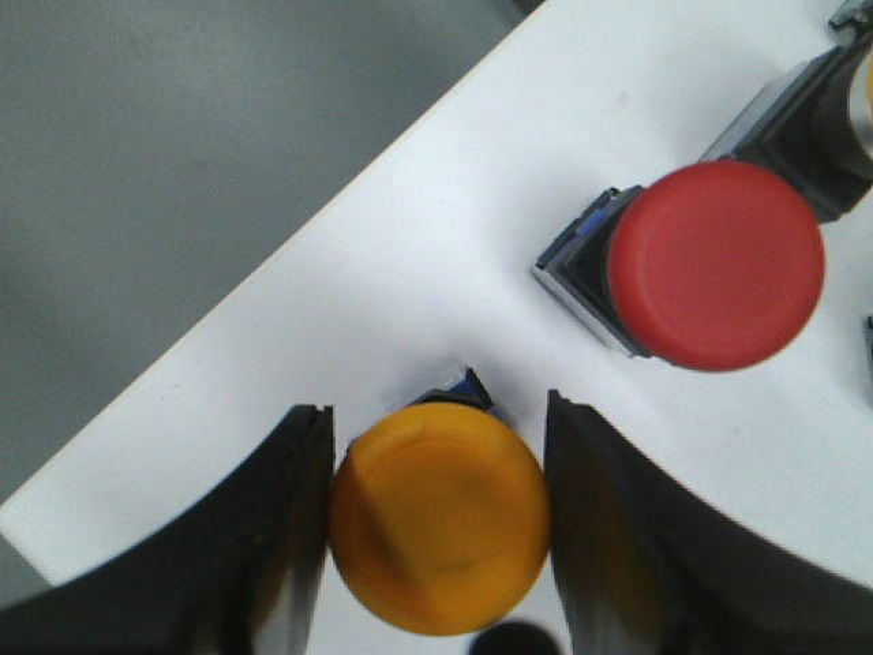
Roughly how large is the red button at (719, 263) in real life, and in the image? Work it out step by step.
Actual span: about 3.8 cm
Edge pixels: (641, 342), (793, 190)
Span in pixels = sqrt((793 - 641)^2 + (342 - 190)^2) = 215 px
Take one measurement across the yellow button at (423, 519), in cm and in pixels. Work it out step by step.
Actual span: about 3.8 cm
Edge pixels: (330, 519), (549, 519)
Span in pixels = 549 - 330 = 219 px
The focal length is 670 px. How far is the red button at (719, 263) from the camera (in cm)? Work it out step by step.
Distance from the camera = focal length * actual span / span in pixels = 670 * 3.8 / 215 = 11.8 cm
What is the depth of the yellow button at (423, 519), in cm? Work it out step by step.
Distance from the camera = focal length * actual span / span in pixels = 670 * 3.8 / 219 = 11.6 cm
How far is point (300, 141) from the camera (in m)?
0.956
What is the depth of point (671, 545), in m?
0.074
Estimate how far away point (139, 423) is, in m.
0.192
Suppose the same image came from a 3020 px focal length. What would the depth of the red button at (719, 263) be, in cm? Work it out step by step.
Distance from the camera = focal length * actual span / span in pixels = 3020 * 3.8 / 215 = 53.4 cm
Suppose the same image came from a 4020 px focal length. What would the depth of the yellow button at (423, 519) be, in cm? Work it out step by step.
Distance from the camera = focal length * actual span / span in pixels = 4020 * 3.8 / 219 = 69.8 cm
